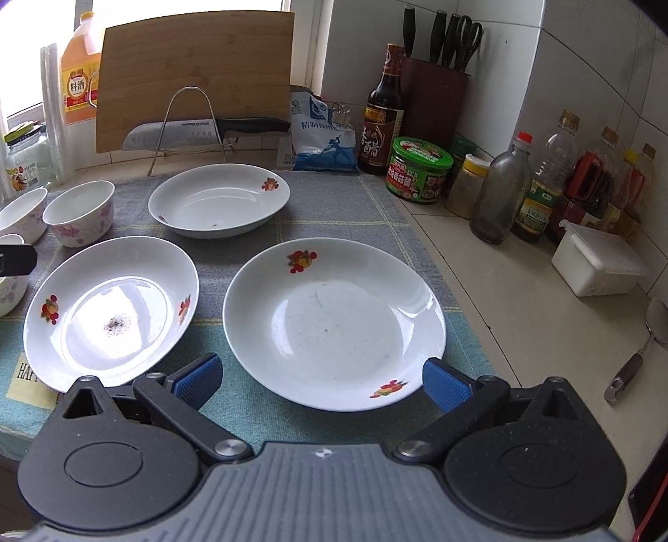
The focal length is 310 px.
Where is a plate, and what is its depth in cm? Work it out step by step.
Pixel: (332, 324)
Endpoints: (227, 294), (442, 355)
Size in the image = sqrt((442 - 227)**2 + (355 - 294)**2) = 223 px
Physical size ~ 17.2 cm
Depth = focal length * physical size / size in the image = 310 * 17.2 / 223 = 23.9 cm
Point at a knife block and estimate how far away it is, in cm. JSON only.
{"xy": [434, 89], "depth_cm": 42.8}
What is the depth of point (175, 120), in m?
0.422
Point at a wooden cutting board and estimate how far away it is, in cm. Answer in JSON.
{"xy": [235, 55], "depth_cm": 40.5}
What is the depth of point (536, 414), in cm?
6.2
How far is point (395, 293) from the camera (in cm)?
28.2
